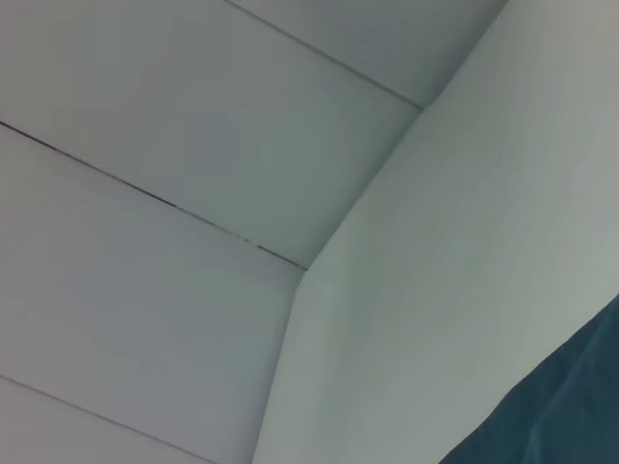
Question: What's the range from the camera to the point at (140, 457) in m?
Answer: About 1.092 meters.

Question: When you look at this photo, can you tell me which of the two, the point at (547, 34) or the point at (37, 32), is positioned farther away from the camera that took it?
Answer: The point at (37, 32).

Question: Give me the difference in range between the point at (248, 63) and the point at (464, 274), the first being farther. Give it in m.
Answer: About 0.411 meters.

Question: Depth estimate for the white wall at (83, 281), please. Give it in m.
Answer: About 1.206 meters.

